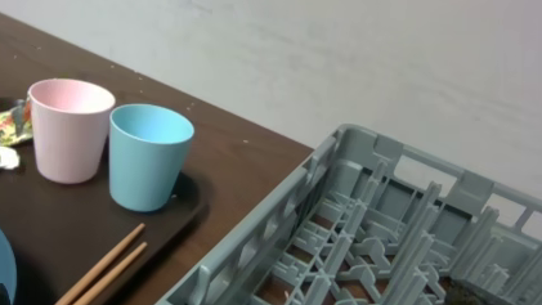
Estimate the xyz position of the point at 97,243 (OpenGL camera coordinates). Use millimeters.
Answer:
(-144, -76, -331)

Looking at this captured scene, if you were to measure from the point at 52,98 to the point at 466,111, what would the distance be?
48.8 cm

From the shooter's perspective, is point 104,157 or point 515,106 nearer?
point 104,157

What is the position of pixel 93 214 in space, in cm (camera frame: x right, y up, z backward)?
(-16.0, -5.6, -36.1)

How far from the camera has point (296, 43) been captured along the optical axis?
0.609 meters

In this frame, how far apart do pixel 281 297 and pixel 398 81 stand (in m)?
0.357

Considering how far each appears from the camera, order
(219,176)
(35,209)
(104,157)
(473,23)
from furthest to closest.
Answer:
(473,23) → (219,176) → (104,157) → (35,209)

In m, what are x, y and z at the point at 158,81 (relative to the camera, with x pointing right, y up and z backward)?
(-0.194, 0.122, -0.709)

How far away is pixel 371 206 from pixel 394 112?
6.41 inches

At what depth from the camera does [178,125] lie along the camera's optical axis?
39.5cm

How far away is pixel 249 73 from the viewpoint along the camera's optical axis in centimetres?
64.9

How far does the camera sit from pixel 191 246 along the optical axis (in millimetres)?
368

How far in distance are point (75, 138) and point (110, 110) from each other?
0.130 feet

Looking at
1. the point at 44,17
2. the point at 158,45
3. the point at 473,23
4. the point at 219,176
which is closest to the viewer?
the point at 219,176

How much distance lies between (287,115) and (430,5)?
236mm

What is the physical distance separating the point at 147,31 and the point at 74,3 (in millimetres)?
169

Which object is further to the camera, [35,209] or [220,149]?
[220,149]

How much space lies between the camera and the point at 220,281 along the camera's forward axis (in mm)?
251

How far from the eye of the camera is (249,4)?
0.617 meters

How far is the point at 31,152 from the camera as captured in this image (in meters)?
0.413

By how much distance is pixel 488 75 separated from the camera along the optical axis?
538 millimetres

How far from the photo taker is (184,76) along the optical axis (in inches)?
27.22

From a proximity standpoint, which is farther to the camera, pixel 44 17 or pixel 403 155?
pixel 44 17
